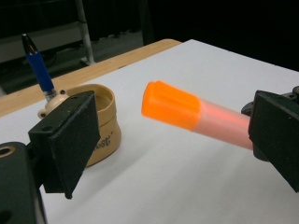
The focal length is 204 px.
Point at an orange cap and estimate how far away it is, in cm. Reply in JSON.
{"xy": [172, 104], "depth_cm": 12.5}
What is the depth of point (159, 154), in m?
0.27
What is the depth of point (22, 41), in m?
0.17
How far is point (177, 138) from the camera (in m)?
0.30
